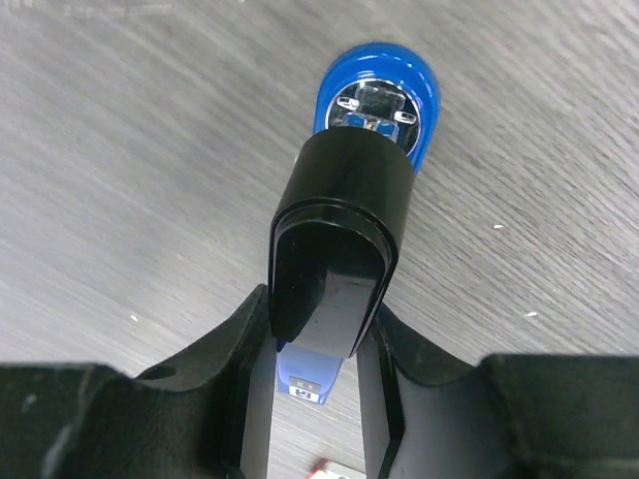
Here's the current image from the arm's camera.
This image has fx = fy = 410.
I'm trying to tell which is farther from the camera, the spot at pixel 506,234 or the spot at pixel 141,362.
The spot at pixel 141,362.

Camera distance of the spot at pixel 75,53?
Roughly 13.7cm.

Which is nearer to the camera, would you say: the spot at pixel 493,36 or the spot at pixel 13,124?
The spot at pixel 493,36.

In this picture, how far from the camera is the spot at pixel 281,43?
Roughly 12.0cm.

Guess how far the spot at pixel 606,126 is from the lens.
Roughly 11.4cm.

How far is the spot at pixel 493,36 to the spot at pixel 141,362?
Roughly 27.3cm.

